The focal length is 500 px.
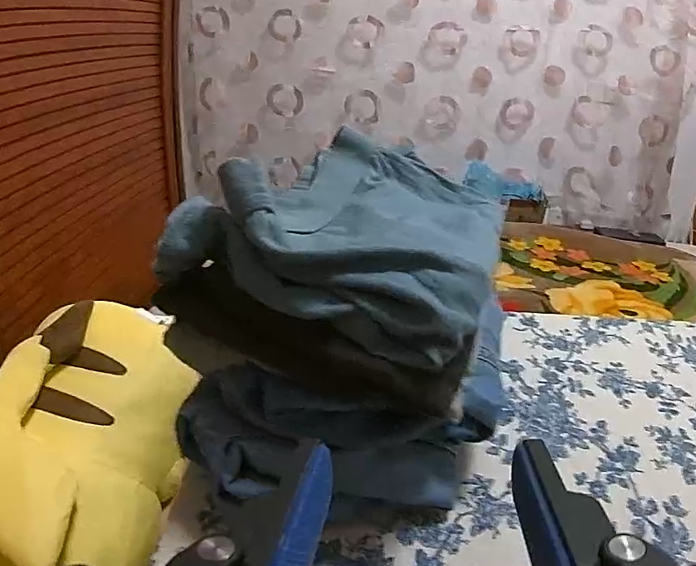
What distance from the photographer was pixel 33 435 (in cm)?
39.0

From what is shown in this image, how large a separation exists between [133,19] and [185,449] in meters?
0.988

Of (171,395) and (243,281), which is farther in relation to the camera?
(171,395)

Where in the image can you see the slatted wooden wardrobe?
[23, 71]

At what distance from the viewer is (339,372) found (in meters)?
0.218

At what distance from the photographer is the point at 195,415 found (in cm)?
22.2

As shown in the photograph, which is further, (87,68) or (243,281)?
(87,68)

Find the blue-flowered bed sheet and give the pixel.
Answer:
(631,452)

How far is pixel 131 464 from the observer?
0.420 metres

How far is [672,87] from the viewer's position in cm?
168.7

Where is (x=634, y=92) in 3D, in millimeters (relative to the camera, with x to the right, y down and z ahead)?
(1165, -841, 1742)

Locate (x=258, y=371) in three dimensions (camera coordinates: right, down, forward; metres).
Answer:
(-0.042, 0.040, 0.226)

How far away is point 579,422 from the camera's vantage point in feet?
0.976

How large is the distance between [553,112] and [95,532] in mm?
2081

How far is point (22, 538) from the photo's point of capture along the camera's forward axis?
29.0cm

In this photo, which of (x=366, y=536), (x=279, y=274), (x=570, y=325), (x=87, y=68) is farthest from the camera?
(x=87, y=68)

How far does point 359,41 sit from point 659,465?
1946mm

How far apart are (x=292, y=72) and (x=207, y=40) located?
40.8 centimetres

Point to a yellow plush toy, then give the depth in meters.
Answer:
(56, 444), 0.393 meters

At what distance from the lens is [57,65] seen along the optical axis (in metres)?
0.673
